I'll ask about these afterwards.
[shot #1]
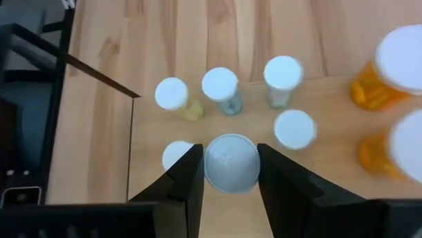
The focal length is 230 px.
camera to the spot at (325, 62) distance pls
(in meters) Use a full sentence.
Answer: The spot at (325, 62) has a depth from the camera of 0.259 metres.
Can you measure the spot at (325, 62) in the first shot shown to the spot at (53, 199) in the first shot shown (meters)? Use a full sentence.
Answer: Taking depth into account, the spot at (325, 62) in the first shot shown and the spot at (53, 199) in the first shot shown are 0.391 metres apart.
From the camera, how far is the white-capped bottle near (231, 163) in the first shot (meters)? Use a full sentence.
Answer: The white-capped bottle near (231, 163) in the first shot has a depth from the camera of 0.102 metres.
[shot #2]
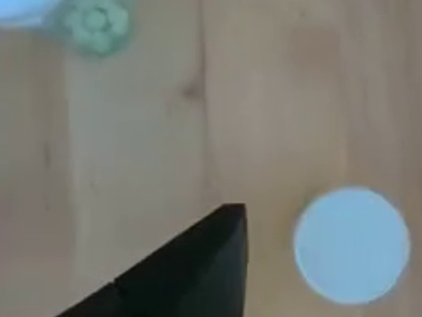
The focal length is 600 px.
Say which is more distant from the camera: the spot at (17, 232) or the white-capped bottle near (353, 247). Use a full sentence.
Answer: Looking at the spot at (17, 232) and the white-capped bottle near (353, 247), the one further back is the spot at (17, 232).
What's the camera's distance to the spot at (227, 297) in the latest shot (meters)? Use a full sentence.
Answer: The z-distance from the camera to the spot at (227, 297) in the latest shot is 0.091 metres.
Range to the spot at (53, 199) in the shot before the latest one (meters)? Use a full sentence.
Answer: The spot at (53, 199) in the shot before the latest one has a depth from the camera of 0.307 metres.
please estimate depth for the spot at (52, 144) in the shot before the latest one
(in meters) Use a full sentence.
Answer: The spot at (52, 144) in the shot before the latest one sits 0.328 metres from the camera.
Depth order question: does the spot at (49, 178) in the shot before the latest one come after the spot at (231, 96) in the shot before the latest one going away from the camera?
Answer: Yes
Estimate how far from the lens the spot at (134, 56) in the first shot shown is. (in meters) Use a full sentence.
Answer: The distance from the camera to the spot at (134, 56) in the first shot shown is 0.327 metres.
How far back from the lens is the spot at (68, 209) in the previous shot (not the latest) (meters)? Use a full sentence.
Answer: The spot at (68, 209) in the previous shot (not the latest) lies at roughly 0.034 metres from the camera.
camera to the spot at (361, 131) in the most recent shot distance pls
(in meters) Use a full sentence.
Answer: The spot at (361, 131) in the most recent shot is at a depth of 0.193 metres.
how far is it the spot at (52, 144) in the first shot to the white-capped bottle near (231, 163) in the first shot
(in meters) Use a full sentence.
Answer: The Euclidean distance from the spot at (52, 144) in the first shot to the white-capped bottle near (231, 163) in the first shot measures 0.329 metres.
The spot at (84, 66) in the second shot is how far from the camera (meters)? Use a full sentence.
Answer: From where the picture was taken, the spot at (84, 66) in the second shot is about 0.209 metres away.
